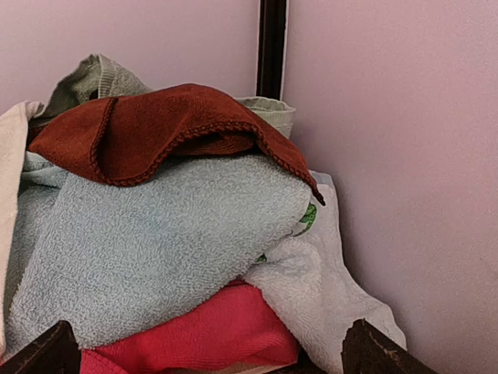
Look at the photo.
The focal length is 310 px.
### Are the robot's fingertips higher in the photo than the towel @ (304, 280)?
No.

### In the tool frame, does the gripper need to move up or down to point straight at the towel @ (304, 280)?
It's down in the gripper's frame.

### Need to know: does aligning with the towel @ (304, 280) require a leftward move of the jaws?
no

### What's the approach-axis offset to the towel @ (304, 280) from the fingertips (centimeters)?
7.5 cm in the pointing direction.

